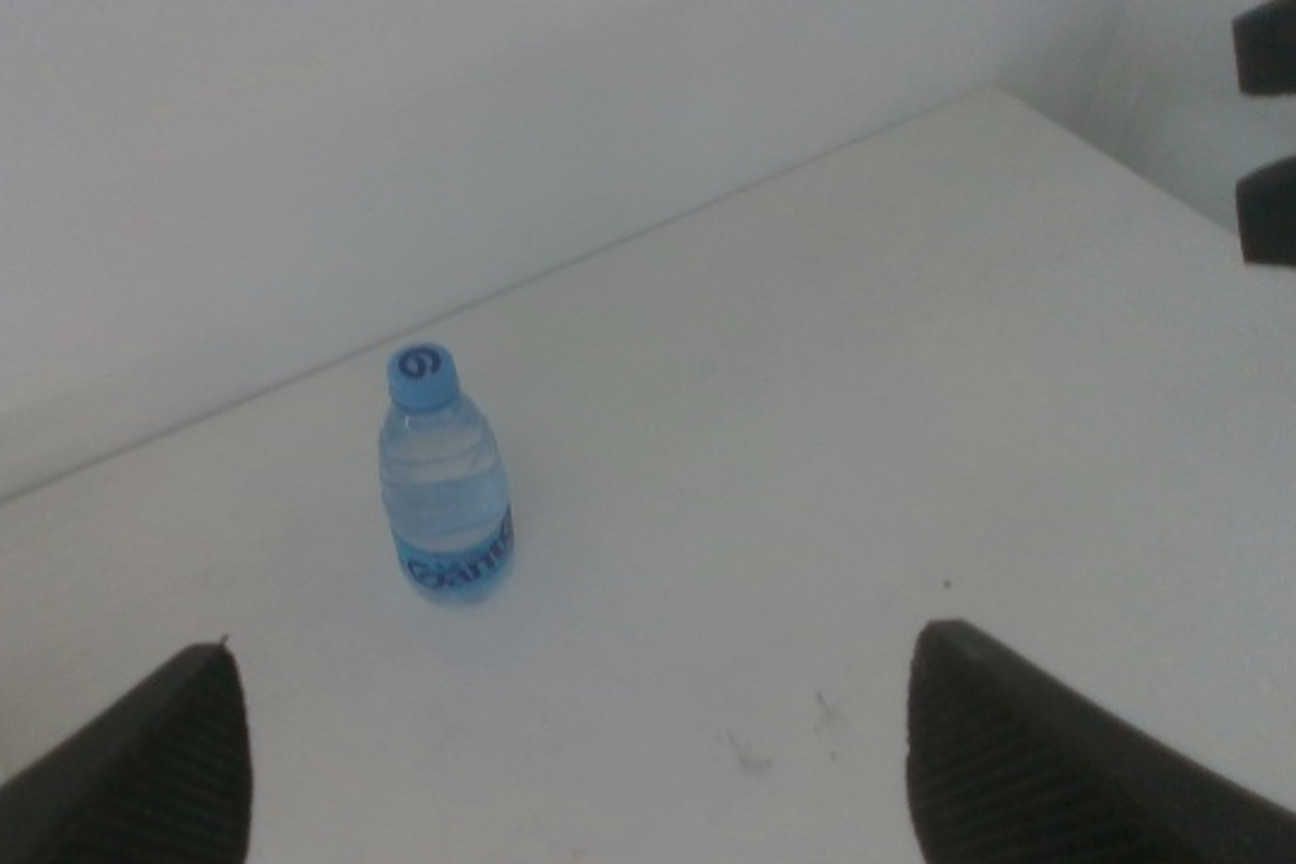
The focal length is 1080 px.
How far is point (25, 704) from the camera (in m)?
0.59
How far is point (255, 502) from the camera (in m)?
0.67
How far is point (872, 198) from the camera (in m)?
0.80
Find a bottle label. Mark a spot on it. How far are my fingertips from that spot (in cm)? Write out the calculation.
Where the fingertips would meet: at (590, 699), depth ~ 11.9 cm
Bottle label: at (445, 572), depth ~ 56.9 cm
Forward = object depth - fingertip depth = 56.9 - 11.9 = 45.0 cm
Right of the fingertips ~ -6.2 cm
Down from the fingertips ~ 4.2 cm
Distance = sqrt(forward**2 + right**2 + down**2) = sqrt(45.0**2 + (-6.2)**2 + 4.2**2) = 45.6 cm
